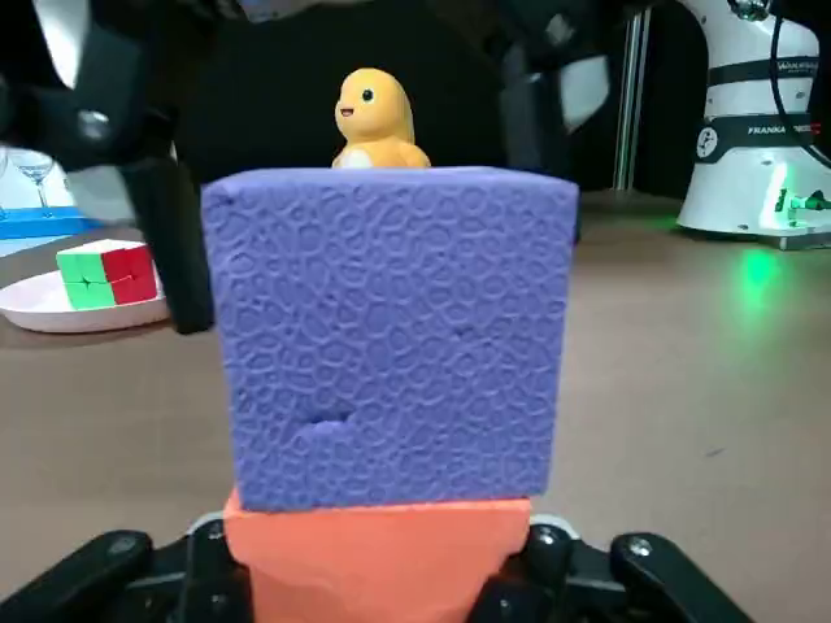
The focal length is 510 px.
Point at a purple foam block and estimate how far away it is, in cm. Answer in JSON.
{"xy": [391, 299], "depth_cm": 8.5}
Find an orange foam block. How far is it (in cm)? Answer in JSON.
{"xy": [413, 563], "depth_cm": 10.2}
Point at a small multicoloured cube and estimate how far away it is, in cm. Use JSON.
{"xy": [108, 273], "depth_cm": 39.9}
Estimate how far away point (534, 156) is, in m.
0.159
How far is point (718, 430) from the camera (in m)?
0.234
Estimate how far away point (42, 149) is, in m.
0.133
